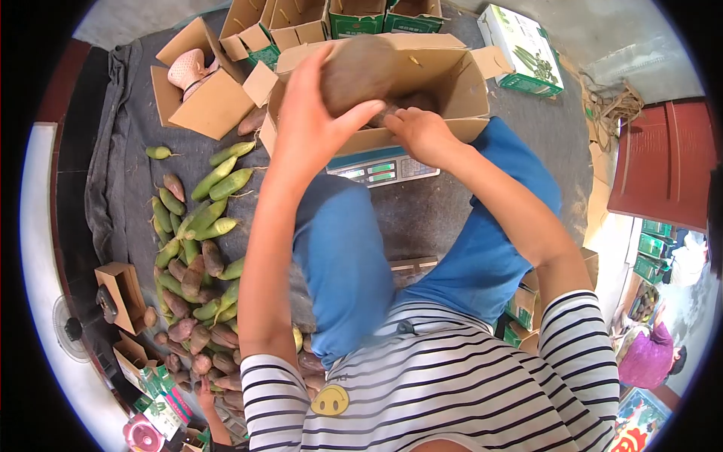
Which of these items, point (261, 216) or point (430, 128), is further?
point (430, 128)

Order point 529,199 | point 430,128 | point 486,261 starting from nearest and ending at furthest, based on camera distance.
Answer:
point 529,199 < point 430,128 < point 486,261

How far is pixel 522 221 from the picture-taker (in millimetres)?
259

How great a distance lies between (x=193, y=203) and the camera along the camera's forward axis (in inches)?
27.37

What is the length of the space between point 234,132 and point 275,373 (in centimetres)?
76.7

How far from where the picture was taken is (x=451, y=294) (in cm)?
41.3

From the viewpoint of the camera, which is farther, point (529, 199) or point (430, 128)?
point (430, 128)

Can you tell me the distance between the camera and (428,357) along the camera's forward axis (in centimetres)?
23.5

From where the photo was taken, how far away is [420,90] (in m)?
0.500

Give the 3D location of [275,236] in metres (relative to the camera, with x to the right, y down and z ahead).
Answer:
(-0.093, 0.014, 0.202)

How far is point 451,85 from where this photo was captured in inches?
18.04

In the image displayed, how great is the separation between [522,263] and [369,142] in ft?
1.090

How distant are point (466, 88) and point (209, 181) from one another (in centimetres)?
80.5

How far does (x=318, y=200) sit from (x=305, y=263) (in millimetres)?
88

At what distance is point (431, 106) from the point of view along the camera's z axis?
53.4cm

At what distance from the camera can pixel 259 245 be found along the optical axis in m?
0.205

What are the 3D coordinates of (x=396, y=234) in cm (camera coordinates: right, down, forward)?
(6.8, 4.2, 73.1)

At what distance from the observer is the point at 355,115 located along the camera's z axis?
0.673 feet

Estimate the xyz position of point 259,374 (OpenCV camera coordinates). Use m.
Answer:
(-0.132, 0.175, 0.197)

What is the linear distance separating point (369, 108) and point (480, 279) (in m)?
0.337

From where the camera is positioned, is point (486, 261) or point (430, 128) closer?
point (430, 128)

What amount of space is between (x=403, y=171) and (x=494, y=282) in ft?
1.372

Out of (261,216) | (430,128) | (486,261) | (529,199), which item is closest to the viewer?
(261,216)
